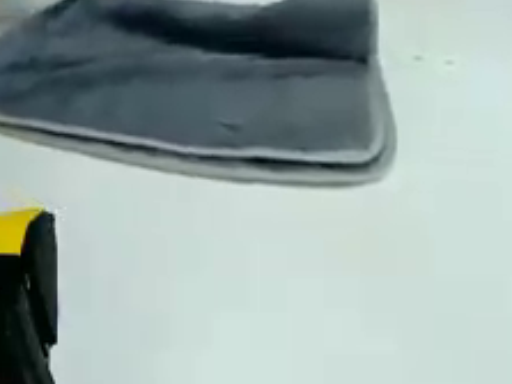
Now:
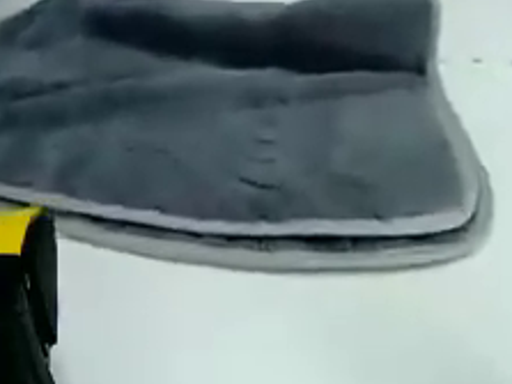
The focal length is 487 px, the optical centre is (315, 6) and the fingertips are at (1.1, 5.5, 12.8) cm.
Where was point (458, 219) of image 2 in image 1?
[363, 156]
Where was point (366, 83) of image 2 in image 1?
[318, 67]
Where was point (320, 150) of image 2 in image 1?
[275, 108]
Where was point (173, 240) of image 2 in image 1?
[166, 158]
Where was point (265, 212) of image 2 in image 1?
[230, 142]
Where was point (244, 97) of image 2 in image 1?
[226, 73]
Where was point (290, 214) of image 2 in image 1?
[246, 143]
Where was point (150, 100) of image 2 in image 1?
[157, 73]
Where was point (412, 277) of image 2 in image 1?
[329, 193]
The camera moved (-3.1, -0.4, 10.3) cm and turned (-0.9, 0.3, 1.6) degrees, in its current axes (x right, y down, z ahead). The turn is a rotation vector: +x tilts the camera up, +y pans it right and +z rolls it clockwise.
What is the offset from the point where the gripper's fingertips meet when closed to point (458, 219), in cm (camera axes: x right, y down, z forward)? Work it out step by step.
Same point in image 1: (363, 156)
Lens distortion: too large to triangulate
Depth by eye ~ 18.9 cm
Right of the camera ~ 6.1 cm
Down from the camera ~ 9.2 cm
From the fingertips = (right, down, depth) - fingertips = (6.1, 9.2, 18.9) - (1.1, 5.5, 12.8) = (5.0, 3.7, 6.1) cm
Would the fingertips close on that exact spot? no
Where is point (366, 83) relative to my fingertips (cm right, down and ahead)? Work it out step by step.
Same point in image 1: (318, 67)
Lens distortion: small
Corrected for the turn = (318, 67) rotated by (0.9, -0.3, -1.6) degrees = (317, 59)
Disparity in x = 317 - 366 = -49 px
Pixels from centre = 317 - 315 = 2 px
Depth = (focal length * move right - pixels from centre * move ahead) / disparity = (487 * (-3.1) - 2 * 10.3) / (-49) = (-1509.7 - 20.6) / (-49) = -1530.3 / (-49) = 31.2 cm
Right of the camera = (x - centre x) * depth / focal length = (366 - 315) * 31.2 / 487 = 3.3 cm
Down from the camera = (y - centre y) * depth / focal length = (83 - 6) * 31.2 / 487 = 4.9 cm
From the fingertips = (right, down, depth) - fingertips = (3.3, 4.9, 31.2) - (1.1, 5.5, 12.8) = (2.2, -0.6, 18.4) cm
Would the fingertips close on that exact spot? no
